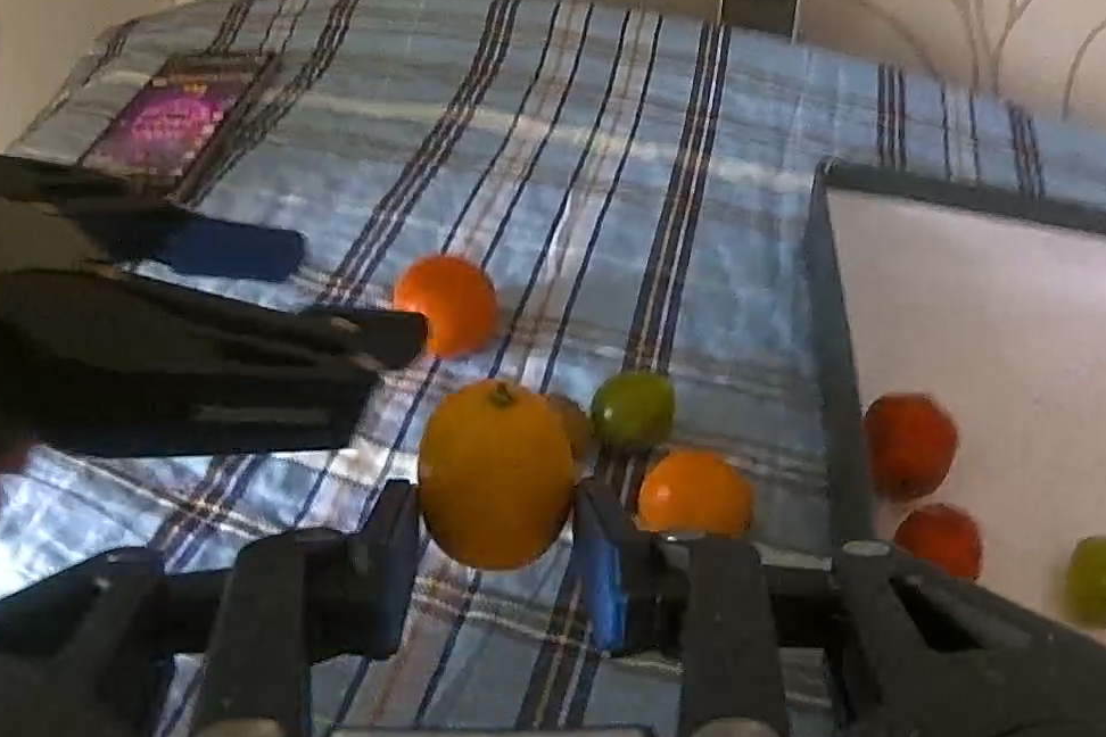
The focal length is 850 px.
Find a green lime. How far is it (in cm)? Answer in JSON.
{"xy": [632, 411], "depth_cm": 26.4}
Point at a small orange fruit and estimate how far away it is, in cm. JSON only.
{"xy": [442, 288], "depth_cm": 29.9}
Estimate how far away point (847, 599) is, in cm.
7.6
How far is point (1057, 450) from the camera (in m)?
0.258
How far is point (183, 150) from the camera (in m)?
0.415
